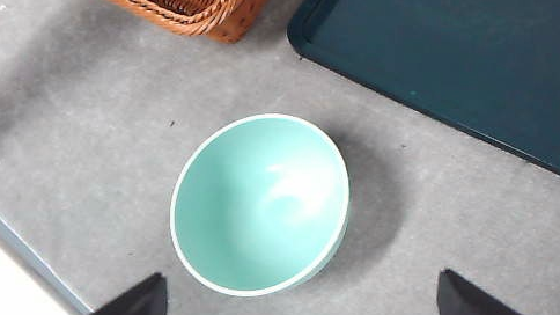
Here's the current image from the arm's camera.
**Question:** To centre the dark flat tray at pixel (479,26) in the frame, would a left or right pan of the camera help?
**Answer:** right

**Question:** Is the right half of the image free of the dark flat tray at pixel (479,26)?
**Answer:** no

